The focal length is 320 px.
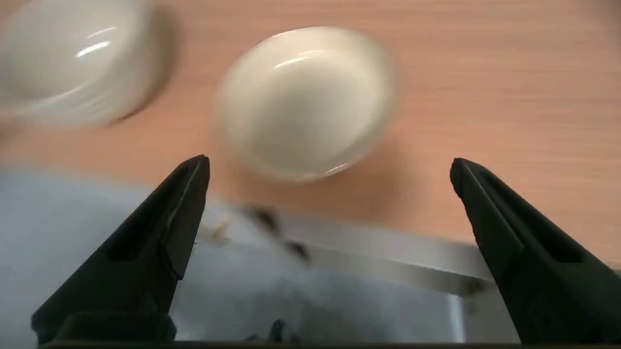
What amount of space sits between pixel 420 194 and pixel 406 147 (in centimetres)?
3.9

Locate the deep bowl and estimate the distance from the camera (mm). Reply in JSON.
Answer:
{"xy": [73, 58], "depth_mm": 326}

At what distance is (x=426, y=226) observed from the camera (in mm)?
221

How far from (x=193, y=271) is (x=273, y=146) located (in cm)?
96.0

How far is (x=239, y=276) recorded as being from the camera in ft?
3.432

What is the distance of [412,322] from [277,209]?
0.822 metres

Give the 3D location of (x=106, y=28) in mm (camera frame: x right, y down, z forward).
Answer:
(-212, -152, 328)

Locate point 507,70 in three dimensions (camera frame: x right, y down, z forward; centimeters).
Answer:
(15.8, -8.3, 25.0)

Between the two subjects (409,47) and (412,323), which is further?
(412,323)

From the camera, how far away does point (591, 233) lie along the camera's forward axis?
0.199 m

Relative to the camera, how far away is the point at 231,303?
1.026m

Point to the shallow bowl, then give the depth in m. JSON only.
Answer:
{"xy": [306, 102], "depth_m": 0.279}

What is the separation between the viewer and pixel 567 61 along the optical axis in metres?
0.242

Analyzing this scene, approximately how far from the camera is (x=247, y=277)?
3.409ft

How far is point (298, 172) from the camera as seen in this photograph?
0.241 m

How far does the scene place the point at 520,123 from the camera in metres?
0.233

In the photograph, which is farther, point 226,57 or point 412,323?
point 412,323

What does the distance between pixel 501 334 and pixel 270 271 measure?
2.216 feet

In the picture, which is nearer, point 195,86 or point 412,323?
point 195,86
